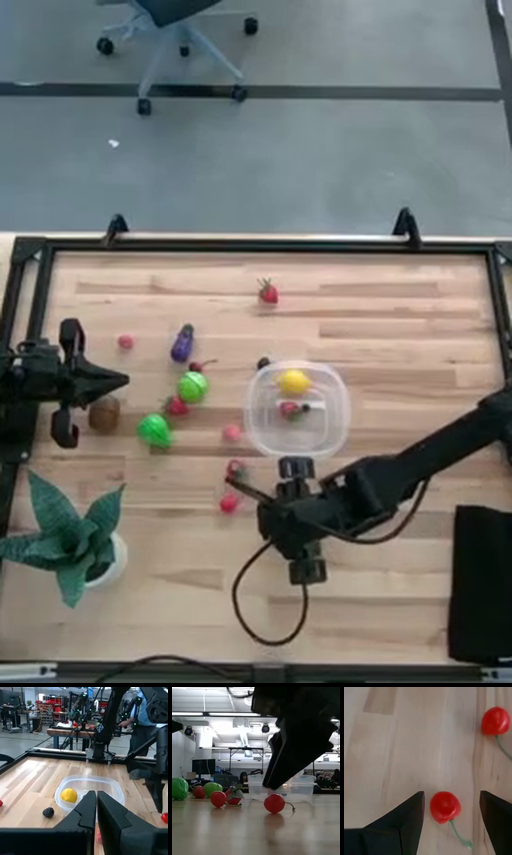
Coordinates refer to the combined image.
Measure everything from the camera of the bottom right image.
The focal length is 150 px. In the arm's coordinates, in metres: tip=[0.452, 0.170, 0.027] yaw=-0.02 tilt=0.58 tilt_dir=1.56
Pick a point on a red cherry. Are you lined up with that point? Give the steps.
Red cherry: pixel (444, 806)
Spot straight below the gripper: (451, 798)
Gap right in the image ≈ -0.006 m
Gap up in the image ≈ -0.006 m
Image right, in the arm's axes = (cos(yaw), sin(yaw)) = (cos(-0.02), sin(-0.02)) = (1.000, -0.020)
Image up, in the arm's axes = (-sin(yaw), cos(yaw)) = (0.020, 1.000)
Move = gap right · image right + gap up · image up = -0.006 · (1.000, -0.020) + (-0.006) · (0.020, 1.000) = (-0.006, -0.006) m
Target = tip + move = (0.452, 0.170) + (-0.006, -0.006) = (0.446, 0.164) m
Distance to move = √((-0.006)² + (-0.006)²) = 0.008 m
Lined up (within 0.02 m)? 0.008 < 0.02, so yes
